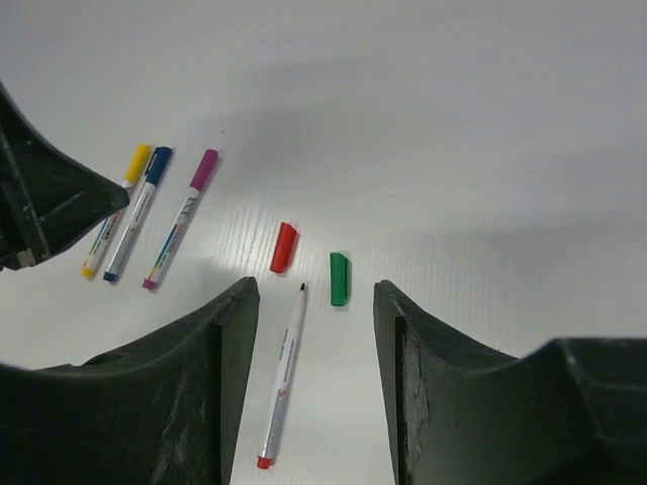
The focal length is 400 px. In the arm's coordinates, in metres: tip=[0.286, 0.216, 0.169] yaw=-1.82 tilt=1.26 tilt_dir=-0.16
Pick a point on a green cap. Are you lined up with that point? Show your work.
Green cap: pixel (340, 265)
Spot straight below the gripper: (382, 337)
Error right in the image ≈ -0.029 m
Error up in the image ≈ 0.054 m
Image right, in the arm's axes = (cos(yaw), sin(yaw)) = (cos(-1.82), sin(-1.82)) = (-0.247, -0.969)
Image up, in the arm's axes = (-sin(yaw), cos(yaw)) = (0.969, -0.247)
Move = error right × image right + error up × image up = -0.029 × (-0.247, -0.969) + 0.054 × (0.969, -0.247) = (0.059, 0.015) m
Target = tip + move = (0.286, 0.216) + (0.059, 0.015) = (0.345, 0.231) m
Length of the move = √(0.059² + 0.015²) = 0.061 m
Lined up (within 0.02 m)? 0.061 ≥ 0.02, so no
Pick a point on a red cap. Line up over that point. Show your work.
Red cap: pixel (286, 239)
Spot straight below the gripper: (382, 337)
Error right in the image ≈ -0.075 m
Error up in the image ≈ 0.080 m
Image right, in the arm's axes = (cos(yaw), sin(yaw)) = (cos(-1.82), sin(-1.82)) = (-0.247, -0.969)
Image up, in the arm's axes = (-sin(yaw), cos(yaw)) = (0.969, -0.247)
Move = error right × image right + error up × image up = -0.075 × (-0.247, -0.969) + 0.080 × (0.969, -0.247) = (0.096, 0.053) m
Target = tip + move = (0.286, 0.216) + (0.096, 0.053) = (0.382, 0.269) m
Length of the move = √(0.096² + 0.053²) = 0.110 m
Already lined up (within 0.02 m)? 0.110 ≥ 0.02, so no
